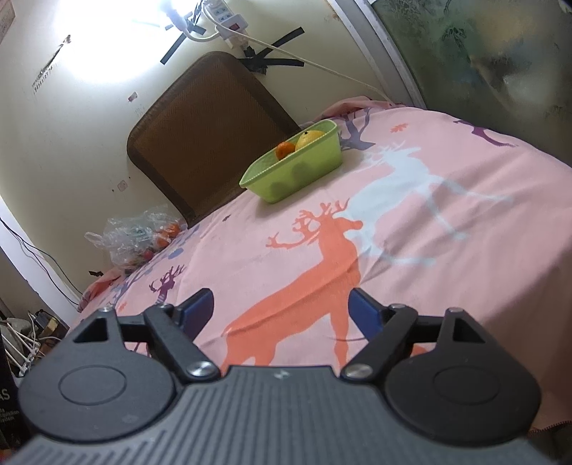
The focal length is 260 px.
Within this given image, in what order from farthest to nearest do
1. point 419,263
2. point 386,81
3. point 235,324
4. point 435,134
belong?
point 386,81, point 435,134, point 235,324, point 419,263

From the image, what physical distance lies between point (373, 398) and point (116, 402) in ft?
0.18

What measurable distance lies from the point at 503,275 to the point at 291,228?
0.752 feet

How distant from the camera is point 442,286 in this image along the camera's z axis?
0.485 feet

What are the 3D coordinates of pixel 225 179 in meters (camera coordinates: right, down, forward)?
(-0.138, -0.128, 0.668)

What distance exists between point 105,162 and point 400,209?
0.77 m

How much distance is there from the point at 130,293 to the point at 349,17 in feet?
2.67

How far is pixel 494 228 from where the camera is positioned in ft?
0.47

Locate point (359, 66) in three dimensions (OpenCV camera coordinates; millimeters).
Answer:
(205, -415, 565)

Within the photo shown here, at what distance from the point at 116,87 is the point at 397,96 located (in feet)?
2.45

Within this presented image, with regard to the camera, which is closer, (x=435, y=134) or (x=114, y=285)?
(x=435, y=134)

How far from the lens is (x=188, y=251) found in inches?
19.03

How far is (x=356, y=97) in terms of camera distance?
1.899 ft

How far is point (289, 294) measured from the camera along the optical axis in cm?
22.6

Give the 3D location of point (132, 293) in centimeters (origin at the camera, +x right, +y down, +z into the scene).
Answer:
(-31.3, 13.8, 49.4)

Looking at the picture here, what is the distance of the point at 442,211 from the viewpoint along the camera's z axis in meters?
0.18

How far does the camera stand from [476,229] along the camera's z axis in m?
0.15

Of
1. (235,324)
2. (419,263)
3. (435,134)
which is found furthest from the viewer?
(435,134)

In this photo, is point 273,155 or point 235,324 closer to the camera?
point 235,324

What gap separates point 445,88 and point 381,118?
19.0 centimetres

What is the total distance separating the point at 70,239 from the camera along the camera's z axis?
0.75 meters

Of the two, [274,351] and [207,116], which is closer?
[274,351]

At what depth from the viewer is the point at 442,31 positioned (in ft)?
0.97
